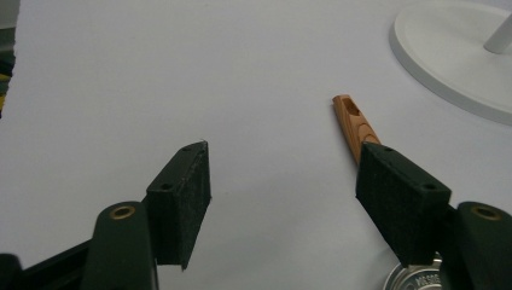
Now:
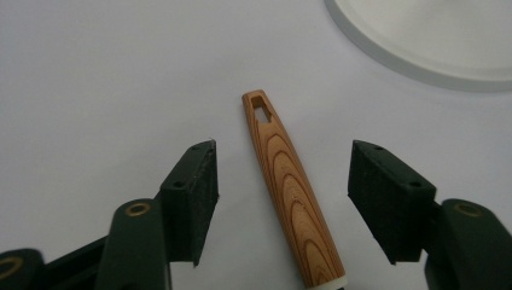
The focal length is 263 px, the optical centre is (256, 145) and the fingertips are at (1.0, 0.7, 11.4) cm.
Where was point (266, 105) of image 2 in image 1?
[354, 105]
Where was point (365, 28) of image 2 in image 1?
[427, 69]
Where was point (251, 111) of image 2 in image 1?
[343, 107]
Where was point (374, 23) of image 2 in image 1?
[434, 67]
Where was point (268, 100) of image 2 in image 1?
[354, 103]
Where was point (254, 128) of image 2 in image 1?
[345, 119]
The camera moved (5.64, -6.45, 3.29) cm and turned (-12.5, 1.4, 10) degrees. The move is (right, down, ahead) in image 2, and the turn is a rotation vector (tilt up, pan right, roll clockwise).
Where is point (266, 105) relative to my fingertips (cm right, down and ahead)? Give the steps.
Same point in image 1: (354, 105)
Lens distortion: small
Without the rotation = (354, 105) rotated by (12.5, -1.4, -10) degrees = (339, 27)
Disparity in y = 27 - 105 = -78 px
Pixels from centre = 27 - 145 = -118 px
Depth = (focal length × move down - pixels from centre × move ahead) / disparity = (263 × (-6.45) - (-118) × 3.29) / (-78) = (-1696.35 - (-388.22)) / (-78) = -1308.13 / (-78) = 16.8 cm
Right of the camera = (x - centre x) × depth / focal length = (266 - 256) × 16.8 / 263 = 0.6 cm
Down from the camera = (y - centre y) × depth / focal length = (105 - 145) × 16.8 / 263 = -2.6 cm
From the fingertips = (right, down, depth) - fingertips = (0.6, -2.6, 16.8) - (1.0, 0.7, 11.4) = (-0.4, -3.3, 5.4) cm
Would the fingertips close on that exact spot? no
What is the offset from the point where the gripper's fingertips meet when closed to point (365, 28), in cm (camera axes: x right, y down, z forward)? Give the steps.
Same point in image 1: (427, 69)
Lens distortion: small
Without the rotation = (427, 69) rotated by (12.5, -1.4, -10) degrees = (413, -29)
Disparity in y = -29 - 28 = -57 px
Pixels from centre = -29 - 145 = -174 px
Depth = (focal length × move down - pixels from centre × move ahead) / disparity = (263 × (-6.45) - (-174) × 3.29) / (-57) = (-1696.35 - (-572.46)) / (-57) = -1123.89 / (-57) = 19.7 cm
Right of the camera = (x - centre x) × depth / focal length = (365 - 256) × 19.7 / 263 = 8.2 cm
Down from the camera = (y - centre y) × depth / focal length = (28 - 145) × 19.7 / 263 = -8.8 cm
From the fingertips = (right, down, depth) - fingertips = (8.2, -8.8, 19.7) - (1.0, 0.7, 11.4) = (7.2, -9.5, 8.3) cm
Would the fingertips close on that exact spot? no
